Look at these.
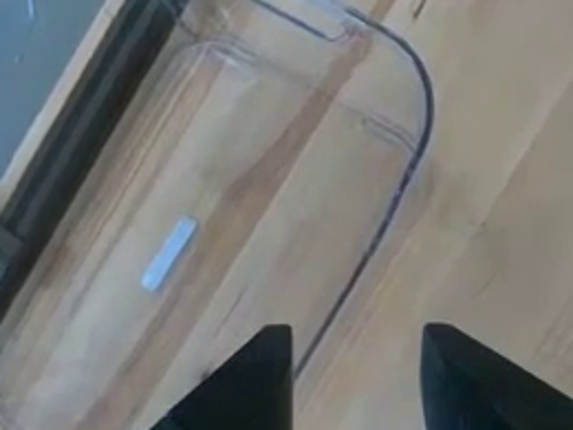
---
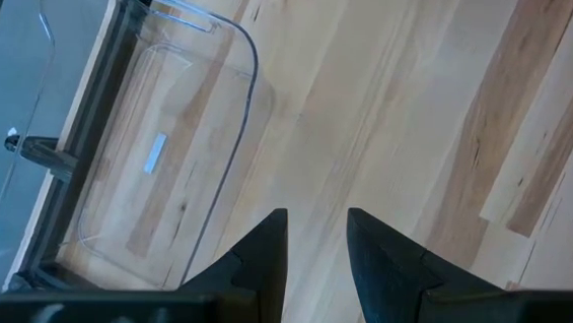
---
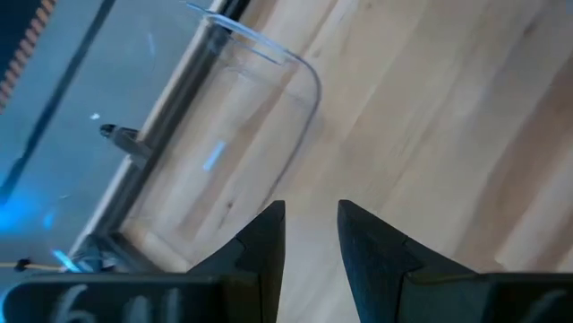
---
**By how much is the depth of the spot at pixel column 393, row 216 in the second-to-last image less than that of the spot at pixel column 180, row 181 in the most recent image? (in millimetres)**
62 mm.

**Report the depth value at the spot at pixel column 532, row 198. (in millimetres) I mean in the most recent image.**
265 mm.

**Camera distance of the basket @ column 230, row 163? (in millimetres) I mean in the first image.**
349 mm.

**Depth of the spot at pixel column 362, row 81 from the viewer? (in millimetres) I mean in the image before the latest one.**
297 mm.

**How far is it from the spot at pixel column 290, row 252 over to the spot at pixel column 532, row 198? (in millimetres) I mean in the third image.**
238 mm.

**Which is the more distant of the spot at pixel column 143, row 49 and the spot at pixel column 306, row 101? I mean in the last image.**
The spot at pixel column 143, row 49.

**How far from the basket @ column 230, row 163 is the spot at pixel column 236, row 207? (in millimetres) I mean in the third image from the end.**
22 mm.

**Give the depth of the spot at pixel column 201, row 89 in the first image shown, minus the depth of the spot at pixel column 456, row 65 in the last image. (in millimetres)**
70 mm.

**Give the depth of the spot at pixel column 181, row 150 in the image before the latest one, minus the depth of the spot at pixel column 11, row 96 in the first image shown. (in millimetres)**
-53 mm.

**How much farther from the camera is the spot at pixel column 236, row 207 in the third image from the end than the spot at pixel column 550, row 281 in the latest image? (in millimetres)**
310 mm.

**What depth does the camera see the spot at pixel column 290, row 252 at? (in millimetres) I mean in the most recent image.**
316 mm.

